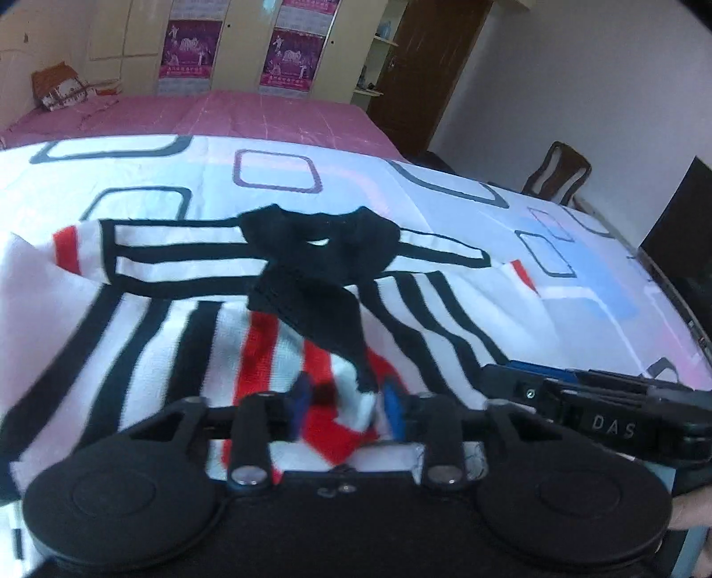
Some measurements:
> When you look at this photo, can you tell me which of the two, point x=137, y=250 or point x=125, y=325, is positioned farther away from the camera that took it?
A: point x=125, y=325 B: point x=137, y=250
B: point x=137, y=250
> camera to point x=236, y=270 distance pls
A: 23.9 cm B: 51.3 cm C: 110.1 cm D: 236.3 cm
A: 23.9 cm
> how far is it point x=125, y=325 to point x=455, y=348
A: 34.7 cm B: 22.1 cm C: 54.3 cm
B: 22.1 cm
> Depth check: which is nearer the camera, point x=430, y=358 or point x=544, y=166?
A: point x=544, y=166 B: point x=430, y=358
B: point x=430, y=358
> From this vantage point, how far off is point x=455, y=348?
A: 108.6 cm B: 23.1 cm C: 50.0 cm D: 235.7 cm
B: 23.1 cm
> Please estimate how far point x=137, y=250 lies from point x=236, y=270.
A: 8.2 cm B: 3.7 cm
A: 8.2 cm
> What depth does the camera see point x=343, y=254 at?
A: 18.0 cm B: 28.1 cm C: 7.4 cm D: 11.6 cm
B: 28.1 cm
